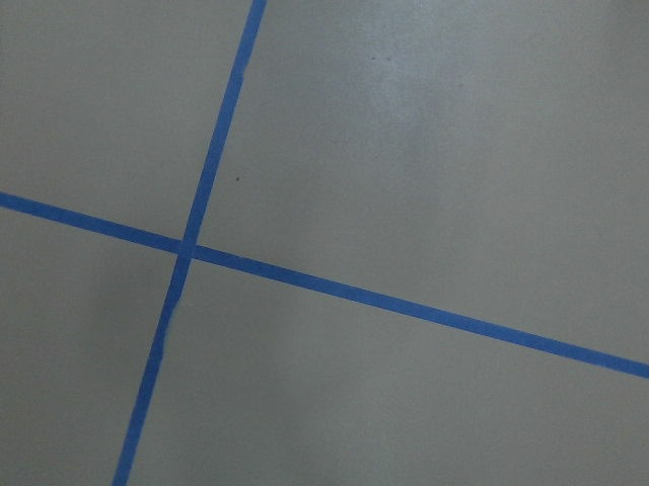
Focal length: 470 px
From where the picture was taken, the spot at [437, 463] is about three hundred thirty-two millimetres away.
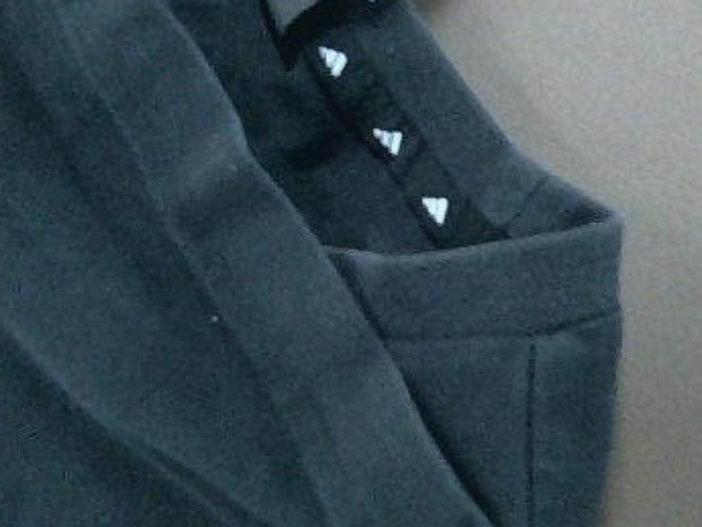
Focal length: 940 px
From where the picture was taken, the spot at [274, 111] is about one hundred ninety-three millimetres away.
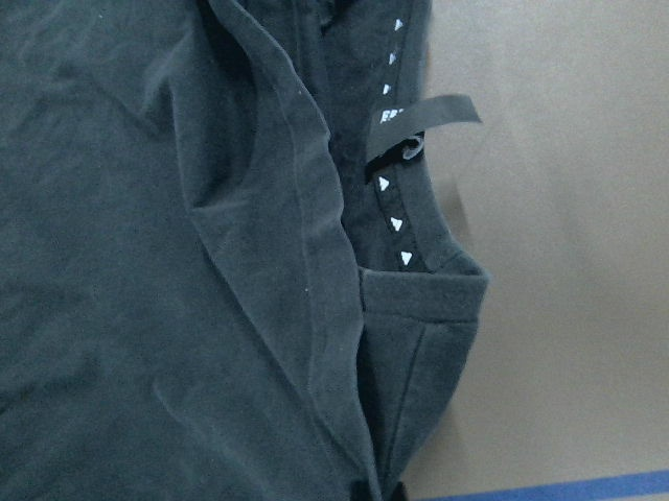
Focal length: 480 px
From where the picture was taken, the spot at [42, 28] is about three hundred eighteen millimetres away.
